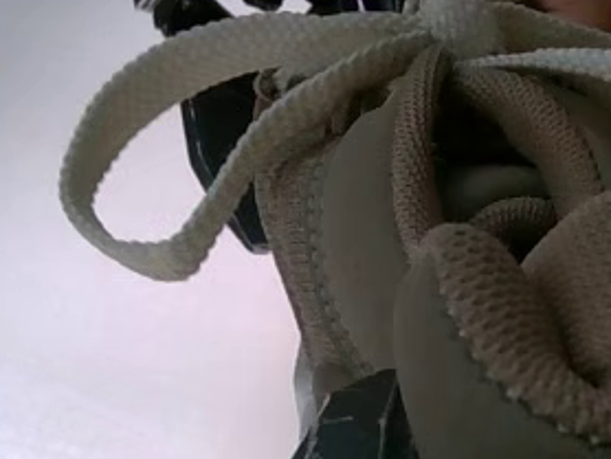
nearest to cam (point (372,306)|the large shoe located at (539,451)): The large shoe located at (539,451)
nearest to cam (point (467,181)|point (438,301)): Point (438,301)
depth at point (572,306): 6.5 cm
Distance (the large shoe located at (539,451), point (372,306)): 3.4 cm
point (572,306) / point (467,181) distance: 2.8 cm
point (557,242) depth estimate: 7.0 cm
